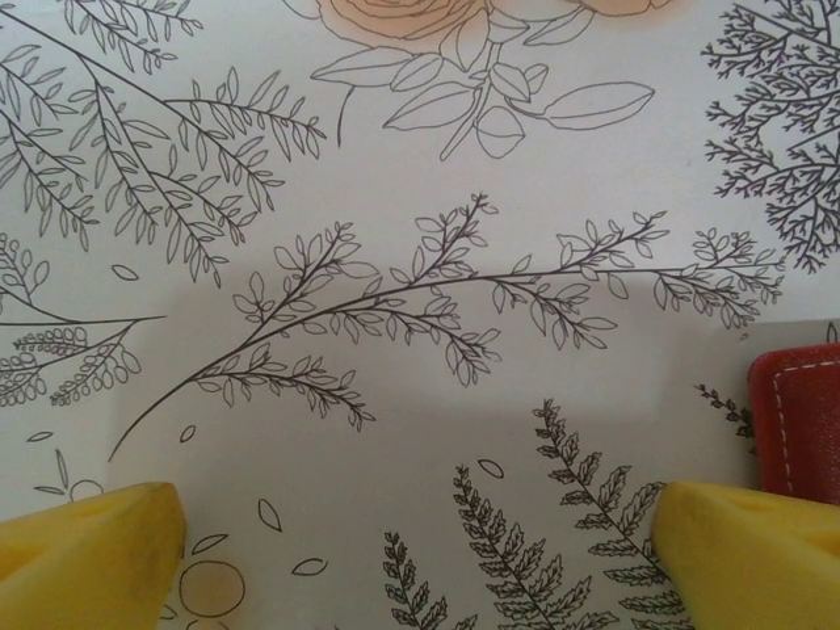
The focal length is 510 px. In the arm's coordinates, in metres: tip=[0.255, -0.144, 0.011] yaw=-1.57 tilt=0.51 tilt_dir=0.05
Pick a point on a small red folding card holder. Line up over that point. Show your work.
Small red folding card holder: at (794, 383)
Spot straight below the gripper: (434, 501)
Error right in the image ≈ 0.060 m
Error up in the image ≈ 0.022 m
Image right, in the arm's axes = (cos(yaw), sin(yaw)) = (cos(-1.57), sin(-1.57)) = (0.001, -1.000)
Image up, in the arm's axes = (-sin(yaw), cos(yaw)) = (1.000, 0.001)
Move = error right * image right + error up * image up = 0.060 * (0.001, -1.000) + 0.022 * (1.000, 0.001) = (0.022, -0.060) m
Goal = tip + move = (0.255, -0.144) + (0.022, -0.060) = (0.277, -0.204) m
Distance to move = sqrt(0.022^2 + (-0.060)^2) = 0.064 m
Lined up before moving (within 0.02 m)? 0.064 >= 0.02, so no
